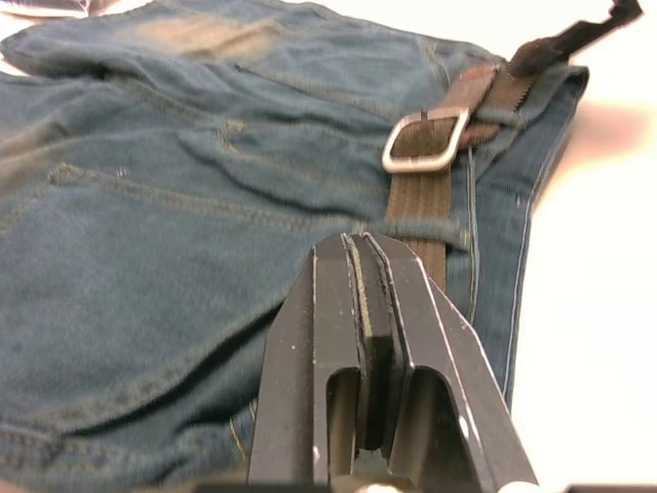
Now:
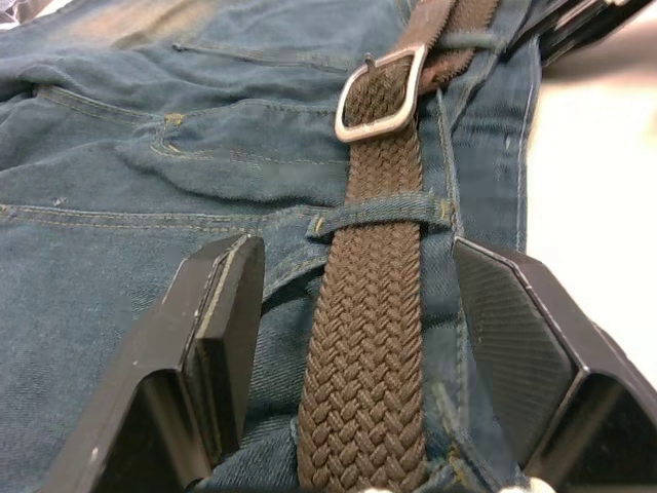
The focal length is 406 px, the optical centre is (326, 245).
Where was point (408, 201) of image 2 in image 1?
[439, 227]
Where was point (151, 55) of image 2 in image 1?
[215, 70]
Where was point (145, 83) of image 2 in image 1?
[212, 91]
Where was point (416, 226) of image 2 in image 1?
[443, 247]
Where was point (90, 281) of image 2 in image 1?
[148, 244]
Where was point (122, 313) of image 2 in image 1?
[177, 275]
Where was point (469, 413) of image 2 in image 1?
hidden
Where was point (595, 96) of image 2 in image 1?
[586, 179]
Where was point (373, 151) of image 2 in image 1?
[412, 184]
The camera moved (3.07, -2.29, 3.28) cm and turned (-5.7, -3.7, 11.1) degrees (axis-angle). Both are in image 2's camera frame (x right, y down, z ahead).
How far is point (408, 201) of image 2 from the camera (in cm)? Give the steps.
In image 1: (439, 227)
Lens distortion: small
With the camera's turn undone = (439, 227) rotated by (5.7, 3.7, -11.1) degrees = (459, 161)
Disparity in x = 459 − 408 = 51 px
Pixels from centre = 459 − 326 = 133 px
Depth = (focal length × move right − pixels from centre × move ahead) ÷ disparity = (406 × 3.07 − 133 × 3.28) ÷ 51 = (1246.42 − 436.24) ÷ 51 = 810.18 ÷ 51 = 15.9 cm
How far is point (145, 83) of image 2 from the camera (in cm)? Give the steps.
In image 1: (212, 91)
Lens distortion: small
With the camera's turn undone = (212, 91) rotated by (5.7, 3.7, -11.1) degrees = (204, 70)
Disparity in x = 204 − 145 = 59 px
Pixels from centre = 204 − 326 = -122 px
Depth = (focal length × move right − pixels from centre × move ahead) ÷ disparity = (406 × 3.07 − (-122) × 3.28) ÷ 59 = (1246.42 − (-400.16)) ÷ 59 = 1646.58 ÷ 59 = 27.9 cm
